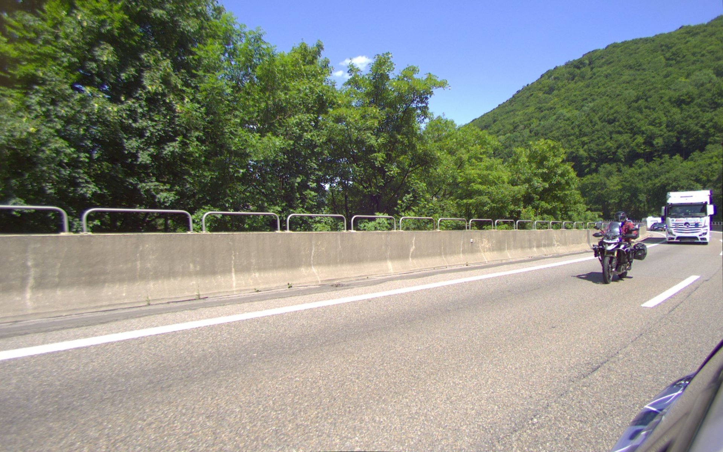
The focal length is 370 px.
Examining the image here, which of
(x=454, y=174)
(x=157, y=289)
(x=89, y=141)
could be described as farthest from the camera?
(x=454, y=174)

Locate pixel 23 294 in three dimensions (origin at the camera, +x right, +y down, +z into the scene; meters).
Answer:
(-4.87, 1.03, 5.45)

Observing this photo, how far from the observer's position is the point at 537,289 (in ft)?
27.0

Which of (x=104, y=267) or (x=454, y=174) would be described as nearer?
(x=104, y=267)

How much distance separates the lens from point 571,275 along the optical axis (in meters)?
10.5

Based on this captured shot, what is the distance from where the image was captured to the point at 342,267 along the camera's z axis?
9.35 m

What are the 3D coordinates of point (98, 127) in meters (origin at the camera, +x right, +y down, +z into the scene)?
(-6.77, -2.38, 9.81)

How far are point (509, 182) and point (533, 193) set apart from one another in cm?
270

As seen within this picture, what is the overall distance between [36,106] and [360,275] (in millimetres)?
8770

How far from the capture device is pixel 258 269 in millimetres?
7885

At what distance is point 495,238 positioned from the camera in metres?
14.4

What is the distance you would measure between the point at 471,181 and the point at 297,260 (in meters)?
20.2

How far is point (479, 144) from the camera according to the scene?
2631 cm

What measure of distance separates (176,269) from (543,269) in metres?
10.6

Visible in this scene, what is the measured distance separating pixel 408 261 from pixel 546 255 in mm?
9087

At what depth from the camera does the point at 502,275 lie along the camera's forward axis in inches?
412

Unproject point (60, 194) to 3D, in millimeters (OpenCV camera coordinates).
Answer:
(-7710, -684, 9719)

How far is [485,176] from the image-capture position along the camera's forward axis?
27213mm

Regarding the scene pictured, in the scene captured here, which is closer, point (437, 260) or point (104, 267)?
point (104, 267)

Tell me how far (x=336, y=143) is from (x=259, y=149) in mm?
6052

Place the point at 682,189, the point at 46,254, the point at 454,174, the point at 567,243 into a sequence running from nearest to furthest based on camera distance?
the point at 46,254
the point at 567,243
the point at 454,174
the point at 682,189

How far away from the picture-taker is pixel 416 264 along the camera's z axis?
11140 millimetres

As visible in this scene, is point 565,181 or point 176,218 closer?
point 176,218
